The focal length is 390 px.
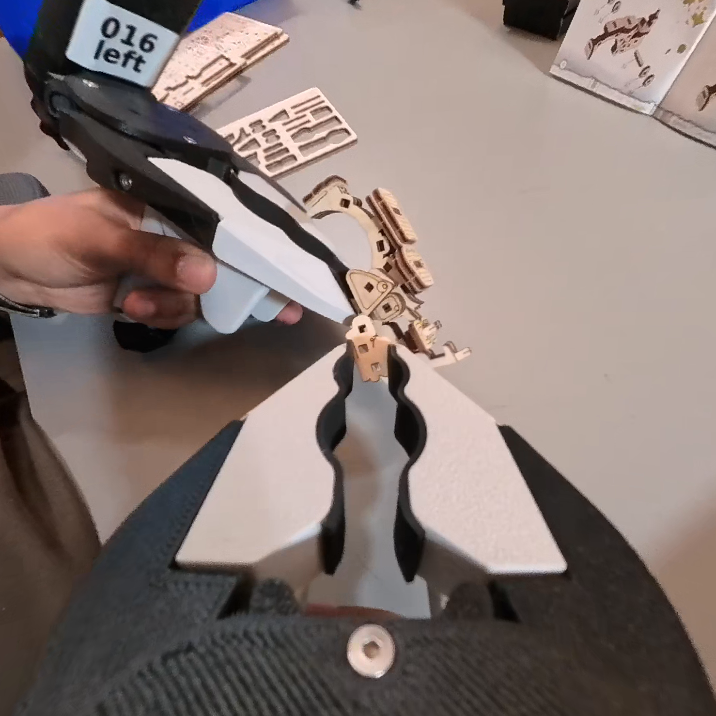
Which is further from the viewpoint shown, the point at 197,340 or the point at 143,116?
the point at 197,340

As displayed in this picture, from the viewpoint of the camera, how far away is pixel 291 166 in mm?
309

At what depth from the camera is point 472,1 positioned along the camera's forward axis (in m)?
0.39

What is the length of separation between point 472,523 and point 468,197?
0.24m

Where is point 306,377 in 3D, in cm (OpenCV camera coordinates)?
(-1.4, 0.6, 11.2)

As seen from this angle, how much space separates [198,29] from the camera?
0.46 m

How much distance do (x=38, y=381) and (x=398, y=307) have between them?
24.0cm

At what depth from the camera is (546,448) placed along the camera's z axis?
6.86 inches

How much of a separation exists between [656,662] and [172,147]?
0.22 meters

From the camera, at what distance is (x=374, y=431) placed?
0.639 ft

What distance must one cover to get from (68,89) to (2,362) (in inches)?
51.76

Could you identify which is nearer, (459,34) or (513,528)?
(513,528)

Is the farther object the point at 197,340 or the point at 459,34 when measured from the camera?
the point at 459,34

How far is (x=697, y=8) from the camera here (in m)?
0.23

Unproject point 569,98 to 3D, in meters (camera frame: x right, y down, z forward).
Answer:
(0.157, -0.189, 0.292)

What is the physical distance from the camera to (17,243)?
0.20m

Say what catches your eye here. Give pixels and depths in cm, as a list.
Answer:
- model (387, 258): 15.7 cm
- black box (538, 6): 32.5 cm

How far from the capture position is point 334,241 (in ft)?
0.89
